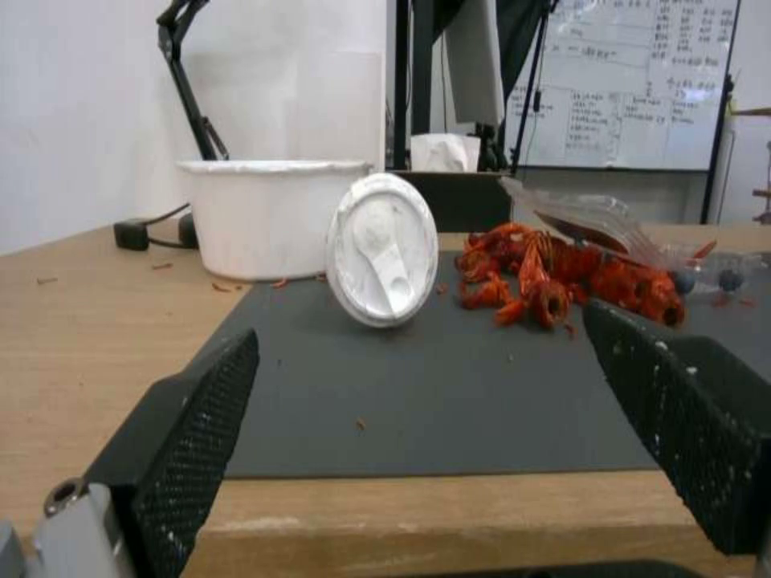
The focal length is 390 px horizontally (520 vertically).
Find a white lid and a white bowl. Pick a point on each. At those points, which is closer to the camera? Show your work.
White lid: at (381, 239), depth ≈ 28.4 cm
White bowl: at (263, 213), depth ≈ 37.9 cm
Comparison: 28.4 < 37.9
Answer: white lid
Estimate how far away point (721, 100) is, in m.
2.499
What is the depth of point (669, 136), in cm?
252.5
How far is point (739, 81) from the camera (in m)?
2.538
